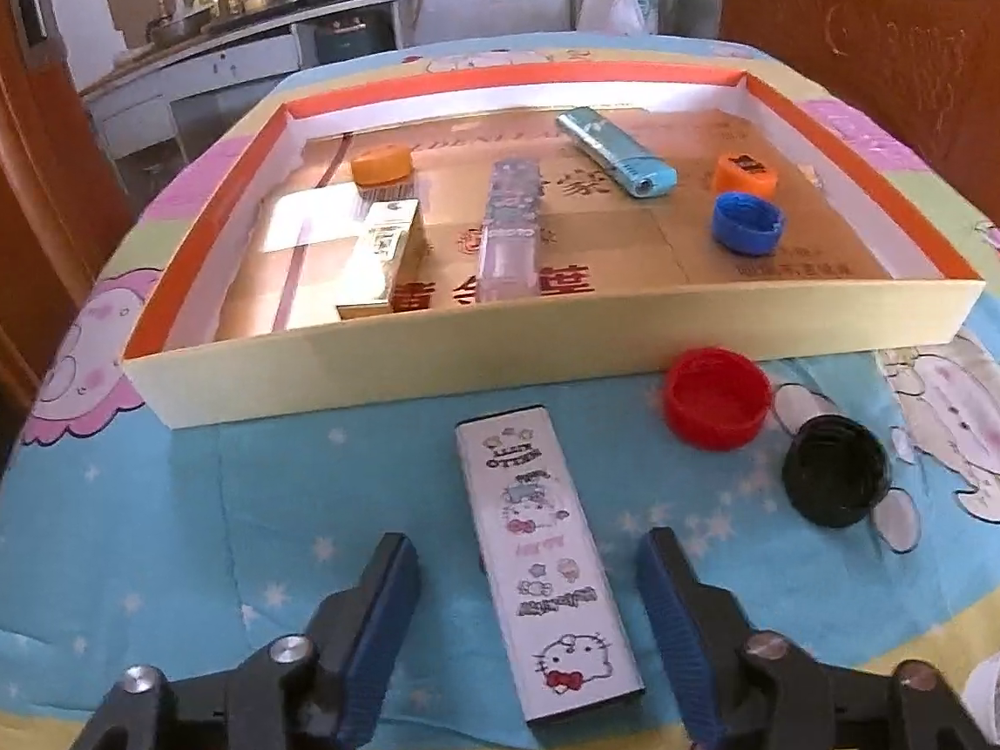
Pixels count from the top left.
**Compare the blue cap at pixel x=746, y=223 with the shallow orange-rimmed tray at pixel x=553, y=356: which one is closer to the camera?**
shallow orange-rimmed tray

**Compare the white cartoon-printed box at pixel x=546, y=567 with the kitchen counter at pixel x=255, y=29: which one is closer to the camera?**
white cartoon-printed box

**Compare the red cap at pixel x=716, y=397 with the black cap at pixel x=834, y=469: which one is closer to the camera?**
black cap

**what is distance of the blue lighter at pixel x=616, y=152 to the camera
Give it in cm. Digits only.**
22.3

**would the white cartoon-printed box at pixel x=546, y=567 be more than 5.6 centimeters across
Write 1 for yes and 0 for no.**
0

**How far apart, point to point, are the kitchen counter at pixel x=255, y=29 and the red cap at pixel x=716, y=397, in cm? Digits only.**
175.9

